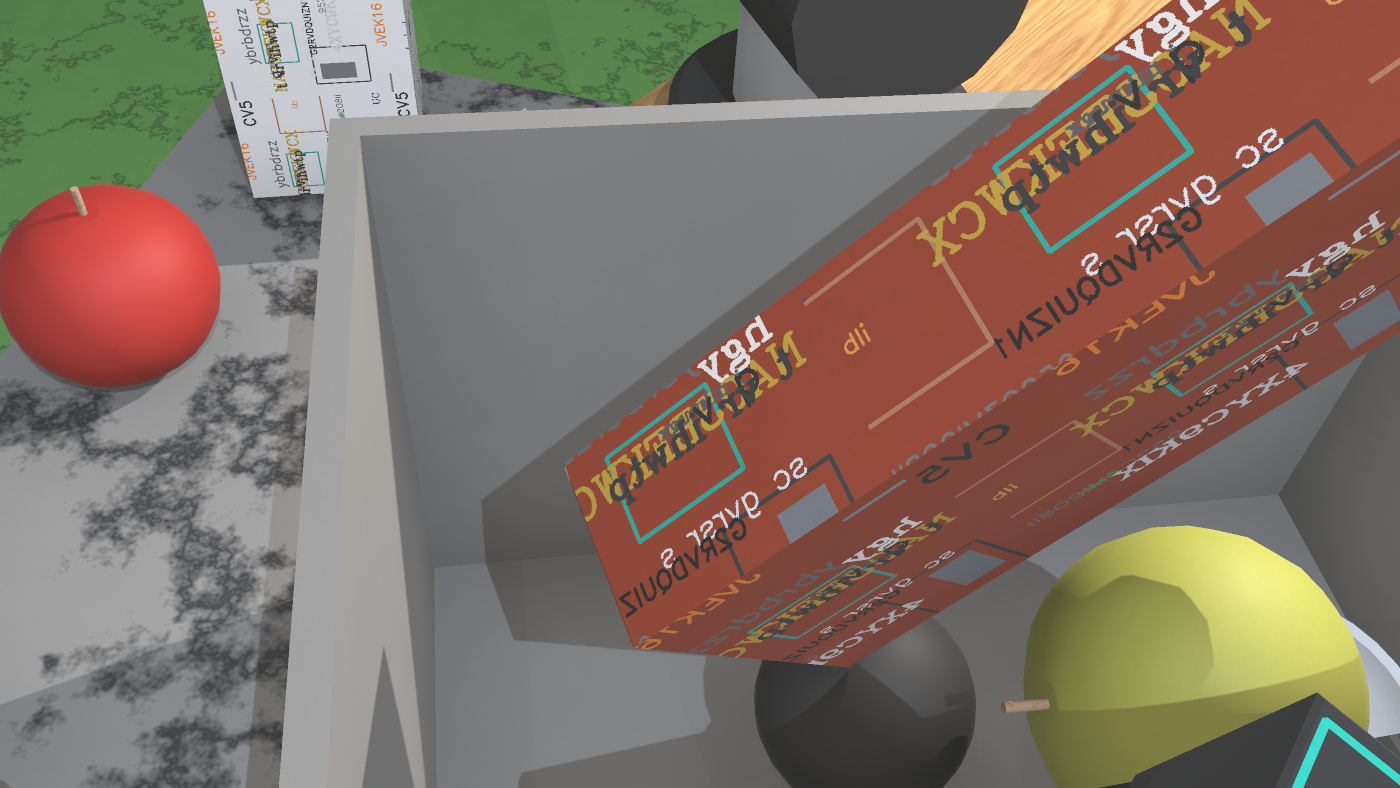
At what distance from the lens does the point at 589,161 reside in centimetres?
30.1

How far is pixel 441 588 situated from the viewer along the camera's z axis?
40.5 cm

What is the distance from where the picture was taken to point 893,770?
31.1 cm

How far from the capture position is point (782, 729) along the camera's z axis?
1.048 ft

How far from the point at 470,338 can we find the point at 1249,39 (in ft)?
0.664

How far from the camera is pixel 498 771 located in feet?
1.201

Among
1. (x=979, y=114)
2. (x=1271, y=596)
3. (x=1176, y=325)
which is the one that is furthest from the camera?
(x=979, y=114)

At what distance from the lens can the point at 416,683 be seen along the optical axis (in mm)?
327

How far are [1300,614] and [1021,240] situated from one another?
109 mm

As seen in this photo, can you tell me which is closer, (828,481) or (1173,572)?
(828,481)

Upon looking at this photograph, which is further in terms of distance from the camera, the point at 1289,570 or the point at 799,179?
the point at 799,179

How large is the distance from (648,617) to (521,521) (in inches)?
6.34

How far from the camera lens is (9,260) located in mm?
418

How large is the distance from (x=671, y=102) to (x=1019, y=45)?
7.97 inches

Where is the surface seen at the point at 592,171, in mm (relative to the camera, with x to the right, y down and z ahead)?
(-25, -52, 303)

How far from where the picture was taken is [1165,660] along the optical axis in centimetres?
26.2

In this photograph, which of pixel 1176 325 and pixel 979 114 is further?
pixel 979 114

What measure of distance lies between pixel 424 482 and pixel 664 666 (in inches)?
3.55

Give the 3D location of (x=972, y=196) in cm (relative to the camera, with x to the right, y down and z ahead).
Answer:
(4.7, -3.4, 22.5)

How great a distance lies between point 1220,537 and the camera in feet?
0.931

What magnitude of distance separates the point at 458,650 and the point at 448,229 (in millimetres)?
142

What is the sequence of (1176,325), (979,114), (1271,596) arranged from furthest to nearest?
(979,114) → (1271,596) → (1176,325)

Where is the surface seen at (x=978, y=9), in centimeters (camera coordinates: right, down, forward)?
(9.9, -13.6, 46.2)
